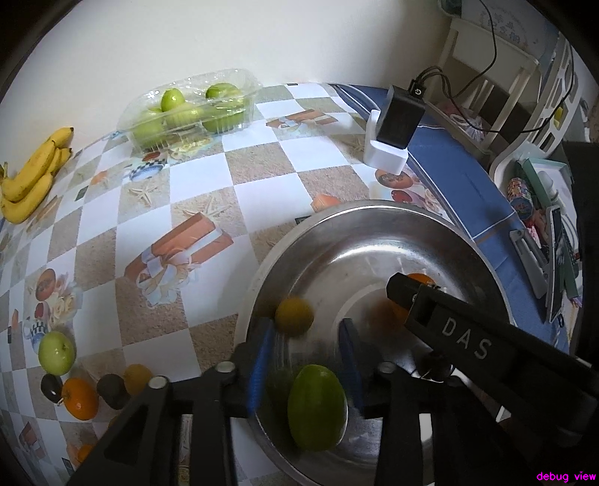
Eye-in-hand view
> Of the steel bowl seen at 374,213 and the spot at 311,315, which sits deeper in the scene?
the steel bowl seen at 374,213
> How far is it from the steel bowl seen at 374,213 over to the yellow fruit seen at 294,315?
0.101m
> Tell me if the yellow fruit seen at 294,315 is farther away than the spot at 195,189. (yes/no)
no
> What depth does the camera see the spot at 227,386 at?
0.072m
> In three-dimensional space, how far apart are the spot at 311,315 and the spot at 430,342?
0.094m
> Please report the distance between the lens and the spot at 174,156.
0.220m
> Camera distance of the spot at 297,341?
0.152m
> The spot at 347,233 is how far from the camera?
0.176m
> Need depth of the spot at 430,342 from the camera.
0.064m
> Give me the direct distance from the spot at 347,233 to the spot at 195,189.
0.150m
